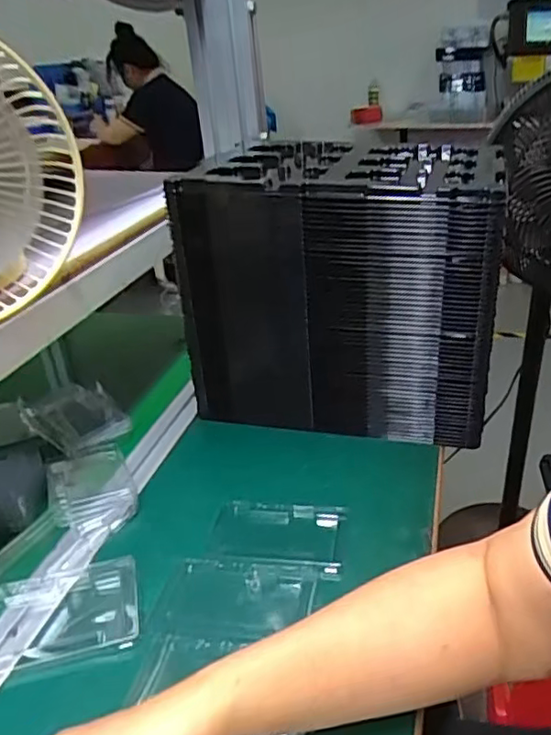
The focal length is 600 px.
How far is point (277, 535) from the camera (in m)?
0.551
